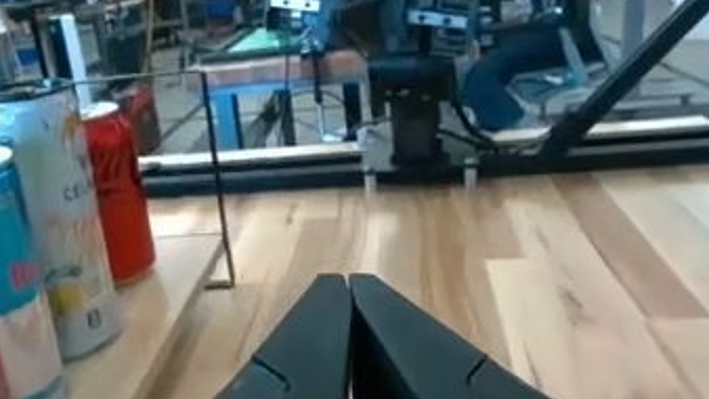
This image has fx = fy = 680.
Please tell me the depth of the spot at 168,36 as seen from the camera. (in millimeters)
~4519 mm
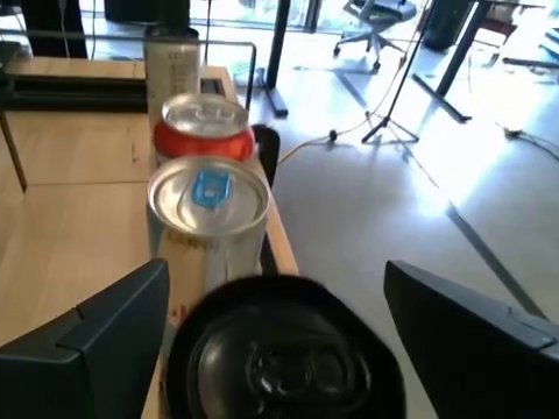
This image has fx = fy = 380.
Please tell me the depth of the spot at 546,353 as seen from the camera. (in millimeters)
~61 mm
